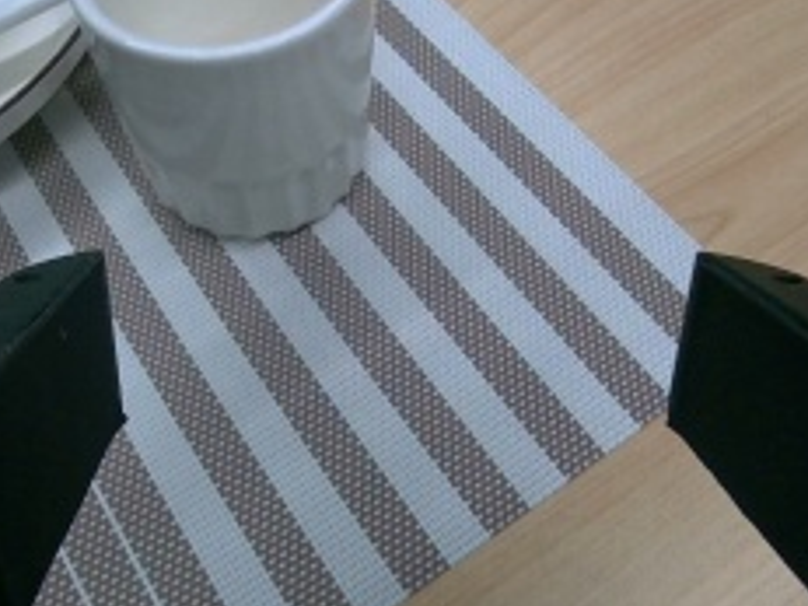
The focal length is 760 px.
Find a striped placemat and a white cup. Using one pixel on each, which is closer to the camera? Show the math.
Striped placemat: pixel (362, 432), depth ≈ 18.0 cm
White cup: pixel (225, 61), depth ≈ 14.3 cm
Comparison: 14.3 < 18.0
Answer: white cup
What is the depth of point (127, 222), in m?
0.21
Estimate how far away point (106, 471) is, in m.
0.18
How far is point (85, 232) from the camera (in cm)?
20.6
